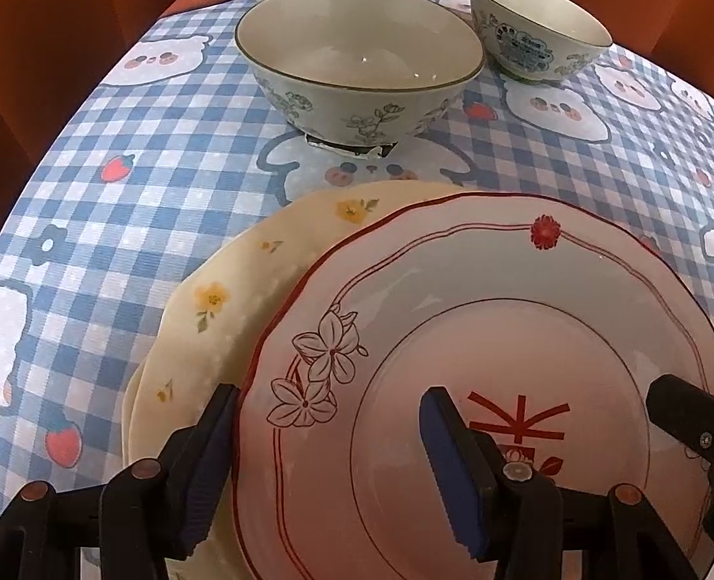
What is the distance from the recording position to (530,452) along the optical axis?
121mm

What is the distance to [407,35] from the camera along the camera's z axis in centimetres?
20.2

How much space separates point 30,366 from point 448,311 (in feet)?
0.653

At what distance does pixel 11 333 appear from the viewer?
154mm

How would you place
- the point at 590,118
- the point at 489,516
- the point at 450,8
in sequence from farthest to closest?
the point at 450,8
the point at 590,118
the point at 489,516

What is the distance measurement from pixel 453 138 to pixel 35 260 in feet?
0.874

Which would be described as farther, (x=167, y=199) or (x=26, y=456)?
(x=167, y=199)

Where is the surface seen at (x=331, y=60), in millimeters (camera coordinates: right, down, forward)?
(-13, -136, 209)

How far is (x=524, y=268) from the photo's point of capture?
0.141 meters

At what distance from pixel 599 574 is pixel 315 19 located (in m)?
0.270

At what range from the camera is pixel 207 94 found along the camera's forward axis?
0.792 feet

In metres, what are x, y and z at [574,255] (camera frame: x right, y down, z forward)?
(0.083, -0.013, 0.136)

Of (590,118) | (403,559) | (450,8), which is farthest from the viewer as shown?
(450,8)

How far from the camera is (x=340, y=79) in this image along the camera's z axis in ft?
0.683

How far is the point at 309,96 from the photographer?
15.2cm

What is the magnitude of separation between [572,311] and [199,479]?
0.455 ft

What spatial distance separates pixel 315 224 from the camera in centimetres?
14.7

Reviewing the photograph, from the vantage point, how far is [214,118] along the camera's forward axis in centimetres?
23.0

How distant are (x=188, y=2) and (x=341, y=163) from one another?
28.6 cm

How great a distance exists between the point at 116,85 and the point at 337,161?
203 mm

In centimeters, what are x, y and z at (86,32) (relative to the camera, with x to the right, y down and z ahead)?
(-32.7, -32.3, 33.0)

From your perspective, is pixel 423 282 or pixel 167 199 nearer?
pixel 423 282

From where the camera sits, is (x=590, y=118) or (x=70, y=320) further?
(x=590, y=118)
